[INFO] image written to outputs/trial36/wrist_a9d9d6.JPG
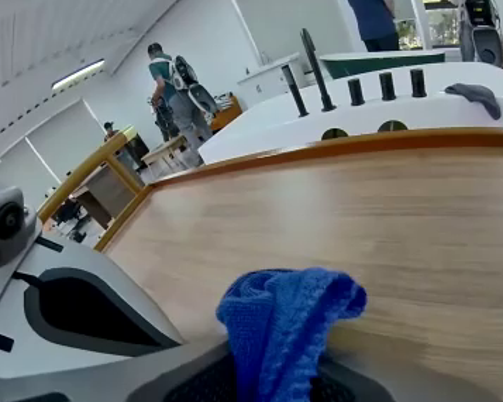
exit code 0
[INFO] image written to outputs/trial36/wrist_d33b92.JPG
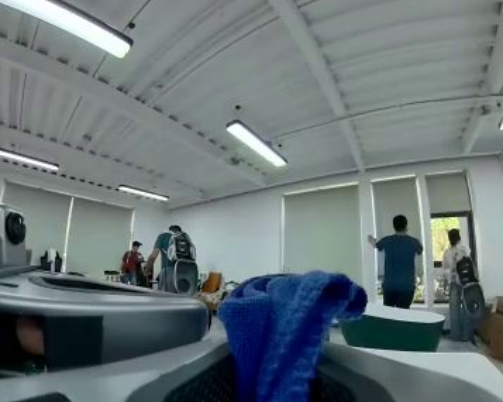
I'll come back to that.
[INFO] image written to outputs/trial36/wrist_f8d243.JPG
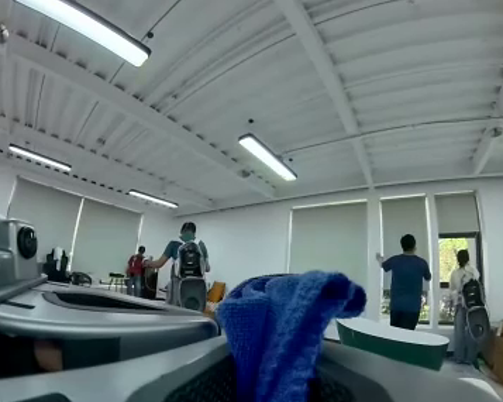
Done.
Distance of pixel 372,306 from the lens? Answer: 2967 millimeters
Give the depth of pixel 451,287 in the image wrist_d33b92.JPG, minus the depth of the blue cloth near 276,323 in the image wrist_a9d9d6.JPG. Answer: 2018 millimeters
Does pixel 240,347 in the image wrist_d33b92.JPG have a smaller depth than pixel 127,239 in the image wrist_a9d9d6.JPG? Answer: yep
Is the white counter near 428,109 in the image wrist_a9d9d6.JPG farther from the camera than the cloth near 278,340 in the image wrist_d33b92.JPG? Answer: yep
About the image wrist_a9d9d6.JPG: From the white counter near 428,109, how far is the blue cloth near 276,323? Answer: 777 millimeters
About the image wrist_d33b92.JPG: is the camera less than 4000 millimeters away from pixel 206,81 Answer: yep
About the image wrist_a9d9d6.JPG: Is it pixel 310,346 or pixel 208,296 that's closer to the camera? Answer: pixel 310,346
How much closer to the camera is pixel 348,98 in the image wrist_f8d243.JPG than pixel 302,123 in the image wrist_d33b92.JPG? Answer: 708 millimeters
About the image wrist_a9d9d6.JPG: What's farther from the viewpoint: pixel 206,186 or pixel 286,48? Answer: pixel 286,48
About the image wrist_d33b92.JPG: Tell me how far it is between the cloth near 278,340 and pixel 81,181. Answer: 5773 millimeters
